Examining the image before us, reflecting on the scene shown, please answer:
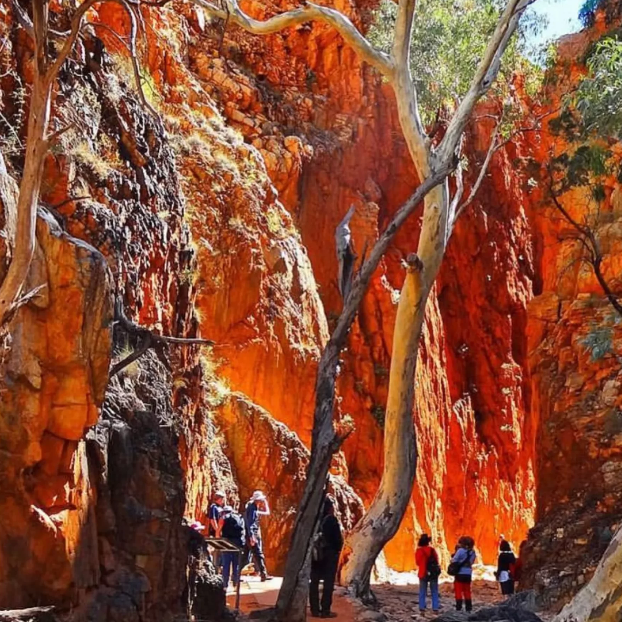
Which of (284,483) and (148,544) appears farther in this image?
(284,483)

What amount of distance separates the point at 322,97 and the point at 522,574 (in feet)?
57.2

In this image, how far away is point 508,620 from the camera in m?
8.70

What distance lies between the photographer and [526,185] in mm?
32800

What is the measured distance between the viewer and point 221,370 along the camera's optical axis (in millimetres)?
20477

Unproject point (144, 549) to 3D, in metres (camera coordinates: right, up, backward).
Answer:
(-1.69, -2.43, -9.39)

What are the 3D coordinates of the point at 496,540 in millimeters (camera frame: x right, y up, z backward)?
(5867, -7216, -28389)

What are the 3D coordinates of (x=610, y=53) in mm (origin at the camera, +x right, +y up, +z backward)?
(4106, 3536, -11990)

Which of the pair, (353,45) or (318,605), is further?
(353,45)

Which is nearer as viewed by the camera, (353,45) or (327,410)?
(327,410)

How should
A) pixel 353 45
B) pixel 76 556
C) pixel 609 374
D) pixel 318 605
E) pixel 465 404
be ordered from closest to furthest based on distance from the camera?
pixel 76 556 → pixel 318 605 → pixel 353 45 → pixel 609 374 → pixel 465 404

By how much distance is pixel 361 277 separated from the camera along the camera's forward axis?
11.0 metres

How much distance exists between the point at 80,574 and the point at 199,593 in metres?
2.27

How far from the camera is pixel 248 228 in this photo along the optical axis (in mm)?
21565

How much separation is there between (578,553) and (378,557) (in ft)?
25.0

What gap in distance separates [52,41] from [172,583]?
247 inches

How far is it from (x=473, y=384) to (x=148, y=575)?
22.5 meters

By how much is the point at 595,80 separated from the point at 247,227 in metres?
11.3

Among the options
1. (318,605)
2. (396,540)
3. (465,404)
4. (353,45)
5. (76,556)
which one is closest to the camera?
(76,556)

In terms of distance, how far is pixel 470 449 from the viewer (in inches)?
1157

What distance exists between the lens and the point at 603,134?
11895 mm

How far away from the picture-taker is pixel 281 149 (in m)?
25.8

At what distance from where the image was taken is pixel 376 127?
29117 mm
